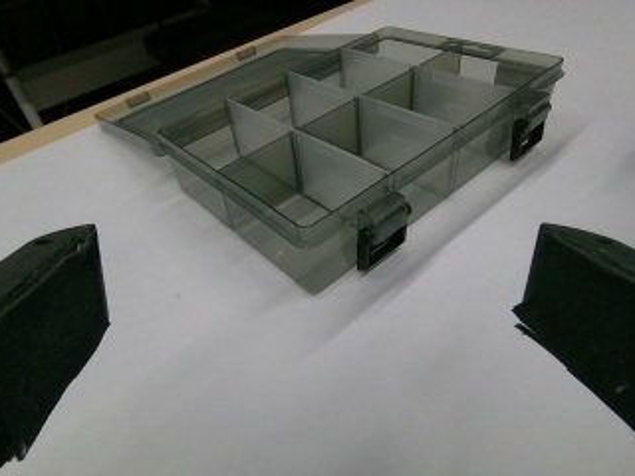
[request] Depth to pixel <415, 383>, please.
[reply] 15.9 centimeters
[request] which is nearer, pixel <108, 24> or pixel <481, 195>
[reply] pixel <481, 195>
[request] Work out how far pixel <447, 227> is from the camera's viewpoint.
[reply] 21.8 centimeters
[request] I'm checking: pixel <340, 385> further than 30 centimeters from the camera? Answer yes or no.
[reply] no
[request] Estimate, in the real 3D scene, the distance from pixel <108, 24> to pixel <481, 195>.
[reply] 185.5 centimeters
